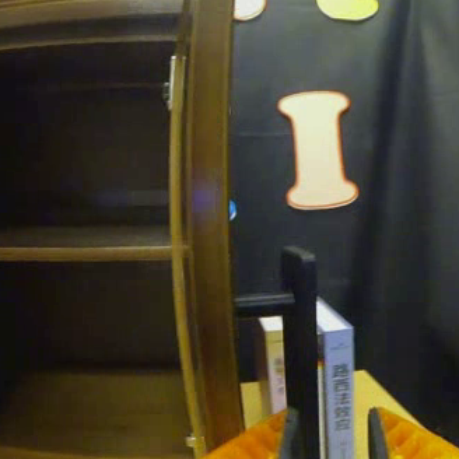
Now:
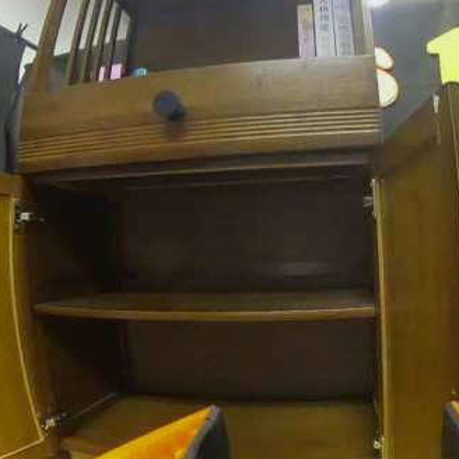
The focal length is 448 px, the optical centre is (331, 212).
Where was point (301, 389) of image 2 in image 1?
[118, 353]
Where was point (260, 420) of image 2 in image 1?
[65, 394]
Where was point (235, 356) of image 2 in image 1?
[39, 311]
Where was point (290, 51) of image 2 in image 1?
out of view
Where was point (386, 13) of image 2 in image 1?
out of view
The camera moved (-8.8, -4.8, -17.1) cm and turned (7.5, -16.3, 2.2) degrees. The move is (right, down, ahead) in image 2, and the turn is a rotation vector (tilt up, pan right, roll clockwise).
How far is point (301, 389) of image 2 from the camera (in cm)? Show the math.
Same point in image 1: (118, 353)
Lens distortion: too large to triangulate
Estimated depth ≈ 85.7 cm
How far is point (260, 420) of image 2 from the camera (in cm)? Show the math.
Same point in image 1: (65, 394)
Lens distortion: too large to triangulate
Estimated depth ≈ 72.5 cm
